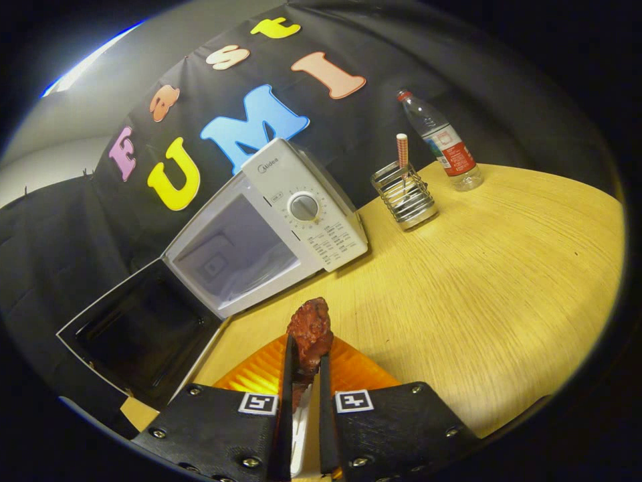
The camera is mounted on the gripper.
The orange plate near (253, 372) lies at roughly 85 mm from the camera.
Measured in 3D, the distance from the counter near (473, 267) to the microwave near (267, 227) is 311 mm.
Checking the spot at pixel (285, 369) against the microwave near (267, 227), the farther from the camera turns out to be the microwave near (267, 227).
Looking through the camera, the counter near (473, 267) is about 171 mm away.
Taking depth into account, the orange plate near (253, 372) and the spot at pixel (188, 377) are 339 mm apart.
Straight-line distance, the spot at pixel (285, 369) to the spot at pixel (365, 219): 475 mm.
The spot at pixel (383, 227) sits 410 mm from the camera.
